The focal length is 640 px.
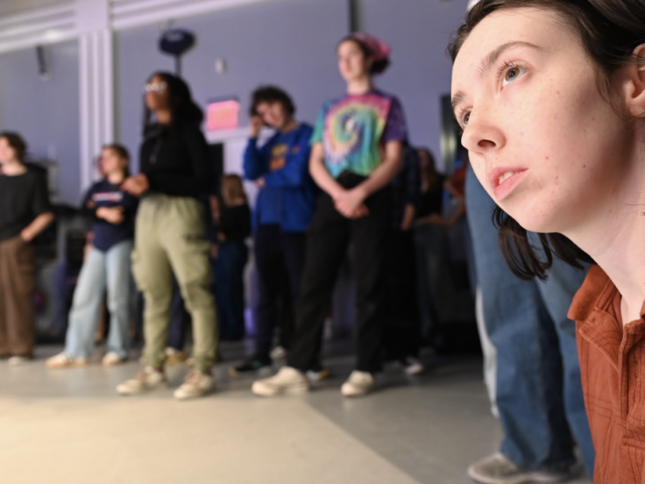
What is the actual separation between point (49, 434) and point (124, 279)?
1819 millimetres

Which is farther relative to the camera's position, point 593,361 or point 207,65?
point 207,65

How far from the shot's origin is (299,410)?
240 cm

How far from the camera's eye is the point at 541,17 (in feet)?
1.88

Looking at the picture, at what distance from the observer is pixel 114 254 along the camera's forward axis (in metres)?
3.88

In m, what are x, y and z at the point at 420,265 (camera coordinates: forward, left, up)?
(4.10, -0.62, -0.15)

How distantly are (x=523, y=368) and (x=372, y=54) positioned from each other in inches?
66.8

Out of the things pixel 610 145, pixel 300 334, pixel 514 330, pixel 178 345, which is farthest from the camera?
pixel 178 345

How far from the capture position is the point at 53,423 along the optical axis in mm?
2300

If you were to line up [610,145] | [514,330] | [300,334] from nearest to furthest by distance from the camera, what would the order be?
[610,145] < [514,330] < [300,334]

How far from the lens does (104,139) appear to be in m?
6.61

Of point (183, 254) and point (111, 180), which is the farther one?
point (111, 180)

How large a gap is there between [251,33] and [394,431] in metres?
4.99

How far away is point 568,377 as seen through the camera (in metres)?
1.38

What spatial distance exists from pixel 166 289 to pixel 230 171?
3431mm

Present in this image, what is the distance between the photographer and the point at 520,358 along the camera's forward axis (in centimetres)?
159

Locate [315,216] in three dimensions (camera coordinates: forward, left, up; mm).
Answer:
(2824, 29, 113)

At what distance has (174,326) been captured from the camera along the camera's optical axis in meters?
3.98

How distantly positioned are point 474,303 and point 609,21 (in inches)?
131

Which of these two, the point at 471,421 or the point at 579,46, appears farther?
the point at 471,421

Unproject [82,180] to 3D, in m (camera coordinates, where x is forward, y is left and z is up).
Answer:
(6.66, 2.50, 0.64)

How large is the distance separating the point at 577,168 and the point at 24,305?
4290 millimetres

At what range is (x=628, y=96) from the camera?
556 millimetres
